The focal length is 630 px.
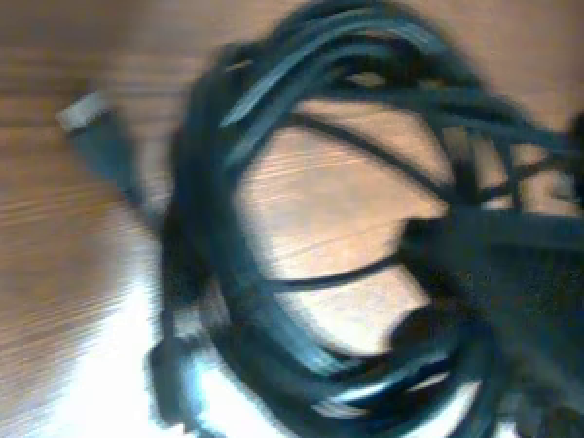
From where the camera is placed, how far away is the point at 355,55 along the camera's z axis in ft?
0.564

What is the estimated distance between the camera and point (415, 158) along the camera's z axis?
17.61 inches

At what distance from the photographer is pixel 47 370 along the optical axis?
23.7 centimetres

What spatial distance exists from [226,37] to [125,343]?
0.149 m

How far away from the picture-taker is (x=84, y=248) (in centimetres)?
24.6

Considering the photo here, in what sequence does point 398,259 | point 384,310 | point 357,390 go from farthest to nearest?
1. point 384,310
2. point 398,259
3. point 357,390

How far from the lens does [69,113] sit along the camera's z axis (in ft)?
0.778

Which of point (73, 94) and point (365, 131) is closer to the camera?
point (73, 94)

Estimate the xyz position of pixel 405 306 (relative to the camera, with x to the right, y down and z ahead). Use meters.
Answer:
(0.078, 0.061, 0.450)

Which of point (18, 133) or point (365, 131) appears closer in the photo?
point (18, 133)

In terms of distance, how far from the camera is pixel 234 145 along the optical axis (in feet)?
0.488

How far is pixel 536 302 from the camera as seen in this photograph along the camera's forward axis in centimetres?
18.4

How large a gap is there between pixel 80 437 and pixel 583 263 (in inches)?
7.65

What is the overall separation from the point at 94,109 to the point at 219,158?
122 mm

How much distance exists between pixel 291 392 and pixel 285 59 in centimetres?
8.0

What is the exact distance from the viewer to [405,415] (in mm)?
169

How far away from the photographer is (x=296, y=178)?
34.7cm

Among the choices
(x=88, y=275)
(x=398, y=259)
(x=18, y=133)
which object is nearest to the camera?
(x=398, y=259)

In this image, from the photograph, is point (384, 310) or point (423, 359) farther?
point (384, 310)

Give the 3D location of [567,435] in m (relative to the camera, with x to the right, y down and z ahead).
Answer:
(0.039, 0.030, 0.092)

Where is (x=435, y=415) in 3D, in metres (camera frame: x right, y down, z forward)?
(0.038, 0.053, 0.175)

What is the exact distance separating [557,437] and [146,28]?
0.744 ft
